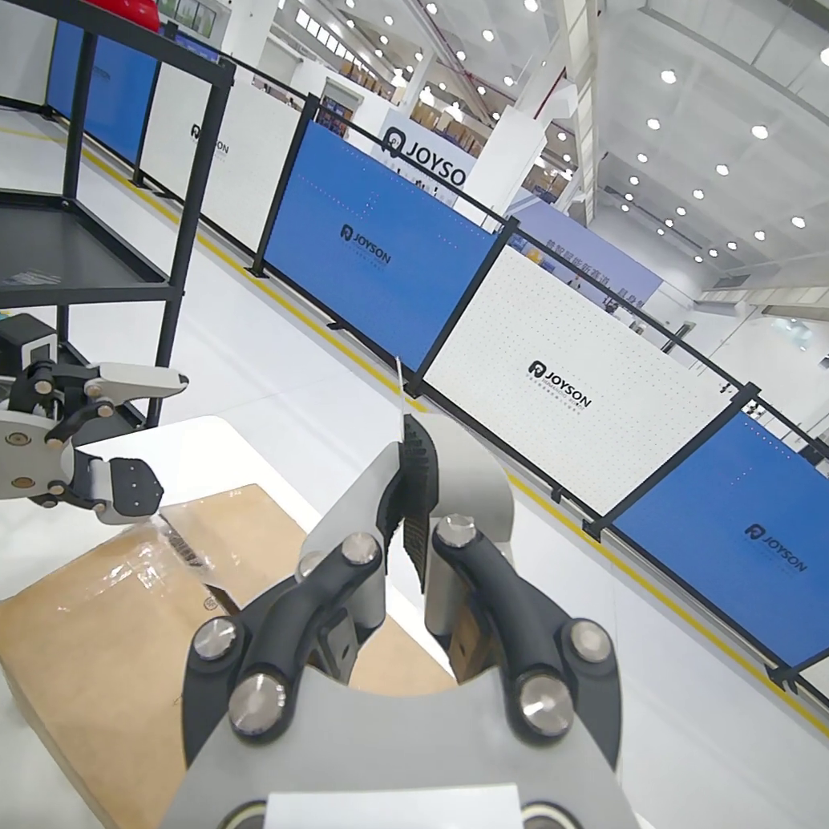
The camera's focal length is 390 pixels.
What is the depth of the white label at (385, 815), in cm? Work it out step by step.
Physical size ~ 3.3 cm
Edges: (265, 815), (520, 815)
Size in the image = 520 - 265 = 255 px
Distance from the camera = focal length * physical size / size in the image = 390 * 3.3 / 255 = 5.0 cm
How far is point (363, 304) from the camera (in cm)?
238.4
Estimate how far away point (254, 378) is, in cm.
177.4
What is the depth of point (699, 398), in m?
1.945
